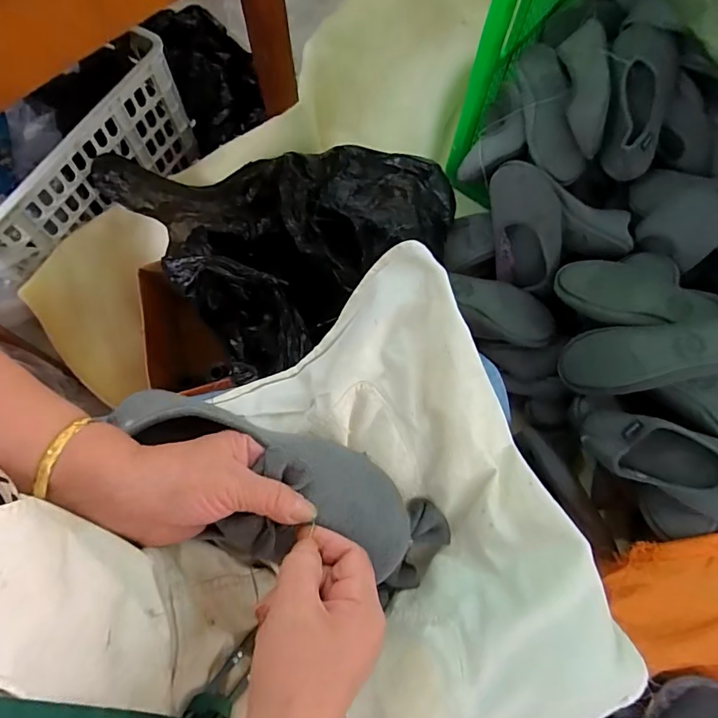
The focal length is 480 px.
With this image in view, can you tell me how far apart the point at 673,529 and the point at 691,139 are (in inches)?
23.10

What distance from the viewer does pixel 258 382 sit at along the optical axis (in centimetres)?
42.8

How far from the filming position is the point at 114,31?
0.473 metres

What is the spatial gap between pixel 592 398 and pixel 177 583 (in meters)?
0.592

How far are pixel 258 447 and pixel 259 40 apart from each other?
0.602m

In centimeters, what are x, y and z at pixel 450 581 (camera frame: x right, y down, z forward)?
(7.4, 18.0, 39.0)

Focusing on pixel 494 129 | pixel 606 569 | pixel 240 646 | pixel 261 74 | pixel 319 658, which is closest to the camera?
pixel 319 658

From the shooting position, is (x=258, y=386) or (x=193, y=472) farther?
(x=258, y=386)

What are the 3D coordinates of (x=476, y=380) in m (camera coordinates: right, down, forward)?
(0.093, 0.017, 0.384)

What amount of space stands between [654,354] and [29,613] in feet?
2.330

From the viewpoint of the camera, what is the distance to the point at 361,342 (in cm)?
38.6

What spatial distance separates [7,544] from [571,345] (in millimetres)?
690

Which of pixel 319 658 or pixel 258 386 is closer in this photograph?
pixel 319 658

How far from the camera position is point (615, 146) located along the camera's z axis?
692 millimetres

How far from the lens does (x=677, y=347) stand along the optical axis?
0.634 m

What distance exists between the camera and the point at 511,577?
0.382m

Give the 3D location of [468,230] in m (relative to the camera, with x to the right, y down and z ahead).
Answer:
(0.182, -0.213, 0.797)

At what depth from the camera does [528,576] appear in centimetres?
37.7

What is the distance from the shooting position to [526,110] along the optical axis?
2.466 ft

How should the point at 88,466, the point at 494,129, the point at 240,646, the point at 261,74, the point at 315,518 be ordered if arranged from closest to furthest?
the point at 88,466, the point at 315,518, the point at 240,646, the point at 261,74, the point at 494,129

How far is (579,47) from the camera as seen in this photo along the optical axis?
743 millimetres

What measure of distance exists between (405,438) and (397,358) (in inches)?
2.61

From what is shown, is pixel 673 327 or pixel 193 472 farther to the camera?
pixel 673 327
